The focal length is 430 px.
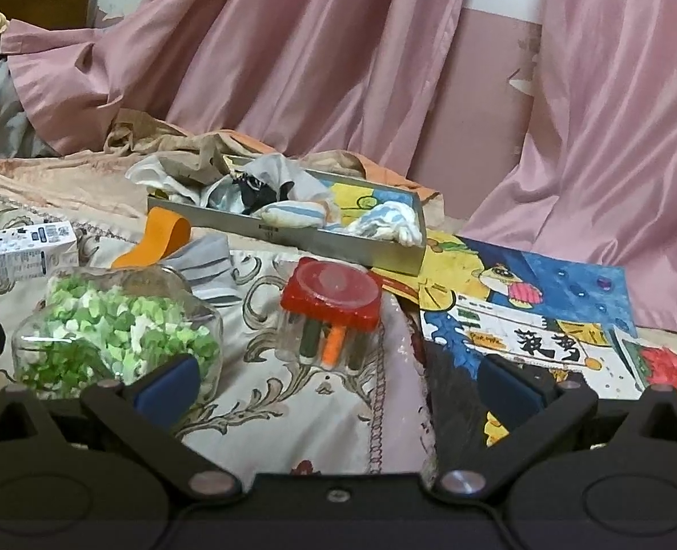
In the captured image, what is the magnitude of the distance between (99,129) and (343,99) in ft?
1.640

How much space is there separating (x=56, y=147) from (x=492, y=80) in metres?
0.867

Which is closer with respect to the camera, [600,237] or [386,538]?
[386,538]

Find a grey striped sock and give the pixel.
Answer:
(209, 270)

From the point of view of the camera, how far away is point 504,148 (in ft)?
2.644

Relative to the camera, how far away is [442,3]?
2.340ft

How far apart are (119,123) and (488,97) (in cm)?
74.2

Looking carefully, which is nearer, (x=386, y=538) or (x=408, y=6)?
(x=386, y=538)

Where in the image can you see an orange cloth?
(155,244)

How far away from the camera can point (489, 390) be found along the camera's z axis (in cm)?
11.8

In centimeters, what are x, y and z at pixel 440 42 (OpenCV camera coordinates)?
(19.9, -45.9, 73.8)

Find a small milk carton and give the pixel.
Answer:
[27,253]

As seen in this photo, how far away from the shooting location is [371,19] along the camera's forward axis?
77.0cm

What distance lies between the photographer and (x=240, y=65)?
0.747 m

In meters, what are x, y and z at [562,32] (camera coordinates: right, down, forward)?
(0.392, -0.431, 0.591)

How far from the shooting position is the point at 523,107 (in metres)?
0.773

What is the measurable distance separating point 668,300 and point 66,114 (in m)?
1.084

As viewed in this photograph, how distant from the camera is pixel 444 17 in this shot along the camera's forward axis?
723mm

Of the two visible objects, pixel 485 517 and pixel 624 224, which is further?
pixel 624 224

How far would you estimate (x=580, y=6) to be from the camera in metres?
0.585

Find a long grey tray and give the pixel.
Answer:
(344, 247)
